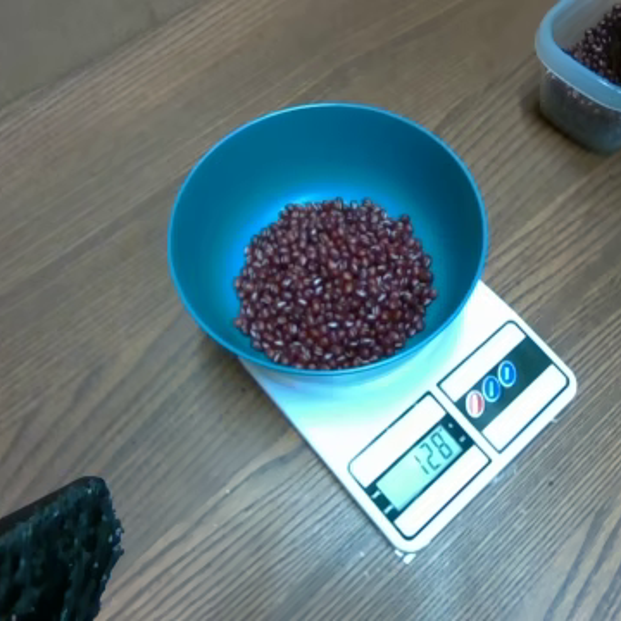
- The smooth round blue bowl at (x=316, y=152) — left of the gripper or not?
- Yes
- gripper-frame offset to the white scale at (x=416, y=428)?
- Right: 1.5 cm, then down: 13.6 cm, then forward: 19.8 cm
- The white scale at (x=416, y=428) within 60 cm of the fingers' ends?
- Yes
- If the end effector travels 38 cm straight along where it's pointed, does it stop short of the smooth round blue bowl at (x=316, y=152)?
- No
